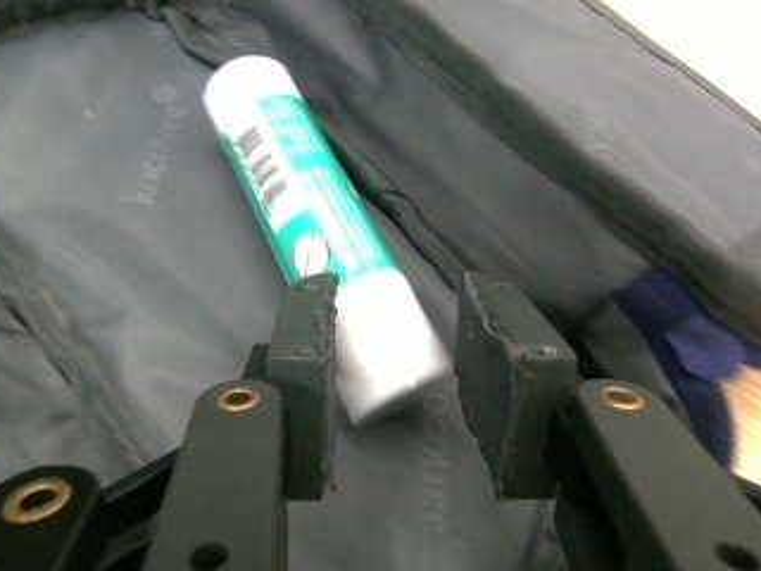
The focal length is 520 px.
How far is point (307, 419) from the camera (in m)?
0.073
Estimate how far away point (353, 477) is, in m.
0.116
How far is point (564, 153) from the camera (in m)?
0.103
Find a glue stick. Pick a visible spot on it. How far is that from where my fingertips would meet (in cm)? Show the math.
Where the fingertips would meet: at (396, 325), depth ≈ 11.2 cm
Glue stick: at (324, 236), depth ≈ 10.0 cm
Ahead = object depth − fingertip depth = 10.0 − 11.2 = -1.2 cm
Right of the fingertips ≈ -1.5 cm
Down from the fingertips ≈ -1.8 cm
Total distance = √(ahead² + right² + down²) = √((-1.2)² + (-1.5)² + (-1.8)²) = 2.6 cm
